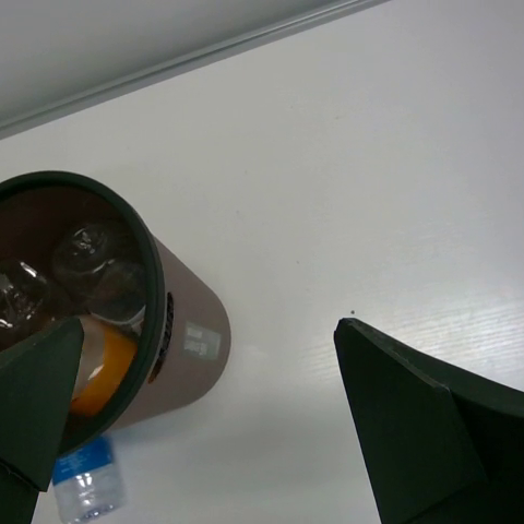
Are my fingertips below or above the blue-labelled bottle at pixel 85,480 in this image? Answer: The fingertips appear above the blue-labelled bottle at pixel 85,480 in the image.
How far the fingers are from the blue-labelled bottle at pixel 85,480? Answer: It's 400 mm.
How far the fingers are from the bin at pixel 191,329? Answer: It's 185 mm.
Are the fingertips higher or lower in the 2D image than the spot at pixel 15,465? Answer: The fingertips are higher in the 2D image.
